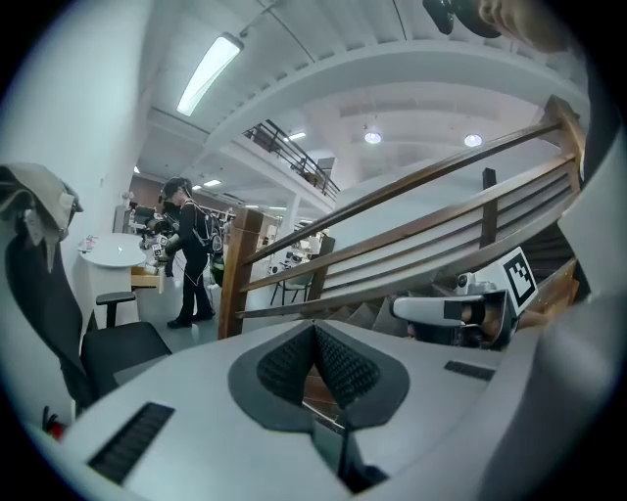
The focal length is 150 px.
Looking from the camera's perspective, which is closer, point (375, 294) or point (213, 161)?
point (375, 294)

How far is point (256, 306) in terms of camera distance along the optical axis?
2.22 meters

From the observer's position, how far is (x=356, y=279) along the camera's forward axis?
2.02m

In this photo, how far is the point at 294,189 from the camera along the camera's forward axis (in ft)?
12.89

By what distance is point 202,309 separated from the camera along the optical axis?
4.834 feet

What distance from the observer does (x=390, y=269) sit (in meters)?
1.77

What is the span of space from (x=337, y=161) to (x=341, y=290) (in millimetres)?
4724

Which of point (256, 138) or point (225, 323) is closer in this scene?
point (225, 323)

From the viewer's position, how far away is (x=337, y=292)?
214.9cm

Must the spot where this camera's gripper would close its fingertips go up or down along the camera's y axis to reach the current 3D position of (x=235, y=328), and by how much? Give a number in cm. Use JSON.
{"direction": "down", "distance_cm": 63.6}

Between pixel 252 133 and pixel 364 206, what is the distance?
143.42 inches

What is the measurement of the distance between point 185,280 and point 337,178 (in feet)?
18.48

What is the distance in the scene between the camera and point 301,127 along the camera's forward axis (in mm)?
3659

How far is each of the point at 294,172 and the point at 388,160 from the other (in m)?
3.58

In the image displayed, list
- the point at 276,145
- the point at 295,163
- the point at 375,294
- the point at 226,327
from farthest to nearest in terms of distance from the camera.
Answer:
the point at 295,163 → the point at 276,145 → the point at 226,327 → the point at 375,294

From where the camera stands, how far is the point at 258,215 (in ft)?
3.52

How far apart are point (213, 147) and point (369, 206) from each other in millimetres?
2883

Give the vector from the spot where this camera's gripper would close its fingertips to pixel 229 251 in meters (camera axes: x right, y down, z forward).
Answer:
(-0.636, -0.023, 0.949)

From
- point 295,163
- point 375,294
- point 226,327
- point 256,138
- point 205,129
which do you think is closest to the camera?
point 375,294

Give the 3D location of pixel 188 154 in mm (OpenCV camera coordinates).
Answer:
(-2882, -2211, 2539)

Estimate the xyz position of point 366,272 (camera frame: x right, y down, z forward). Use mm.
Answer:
(754, 335, 1945)

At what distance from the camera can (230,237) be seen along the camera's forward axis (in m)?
1.06

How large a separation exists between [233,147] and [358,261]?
299.0 cm

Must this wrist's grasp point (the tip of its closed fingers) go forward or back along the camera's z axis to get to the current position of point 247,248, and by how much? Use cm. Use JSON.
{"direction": "forward", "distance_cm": 94.8}

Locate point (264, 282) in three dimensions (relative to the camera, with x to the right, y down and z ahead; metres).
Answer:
(-0.302, 0.218, 0.909)

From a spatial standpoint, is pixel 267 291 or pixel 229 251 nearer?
pixel 229 251

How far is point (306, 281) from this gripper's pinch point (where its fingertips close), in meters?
2.16
